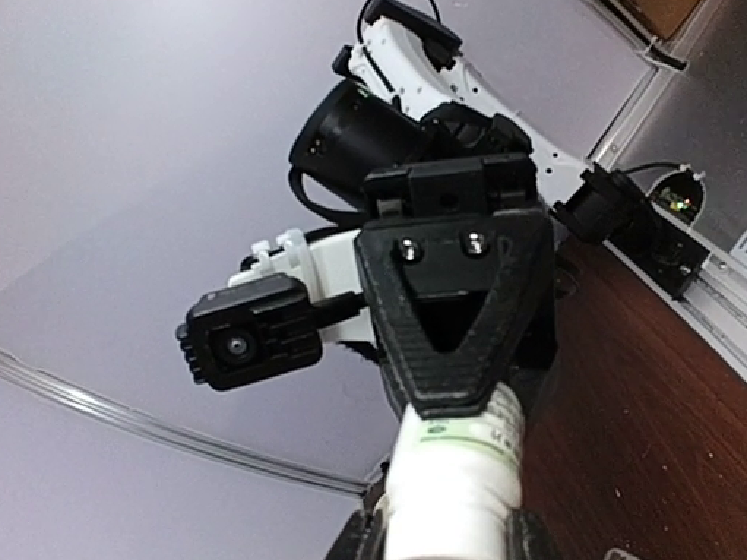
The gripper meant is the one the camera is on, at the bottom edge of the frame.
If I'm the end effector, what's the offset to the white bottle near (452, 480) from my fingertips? 0.1 cm to the right, 1.6 cm up and 0.1 cm forward.
